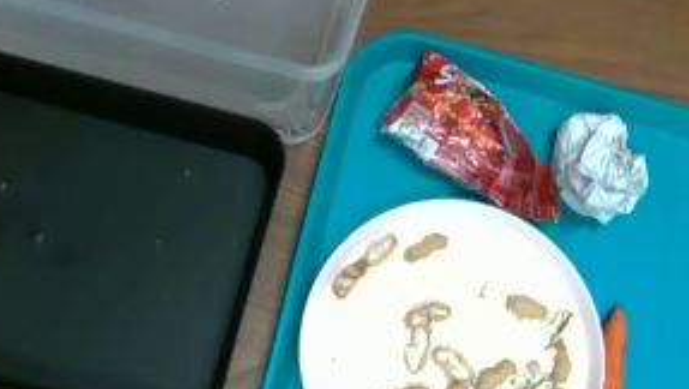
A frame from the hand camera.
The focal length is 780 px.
The distance from the camera to the surface at (x=162, y=13) is 20.8 in.
The z-distance from the camera to the surface at (x=310, y=51) is 20.9 in.
The surface at (x=548, y=118) has a depth from the camera of 21.1 in.
The surface at (x=6, y=284) and the surface at (x=310, y=51) are 9.4 in apart.
The scene depth at the surface at (x=6, y=284) is 18.2 in.
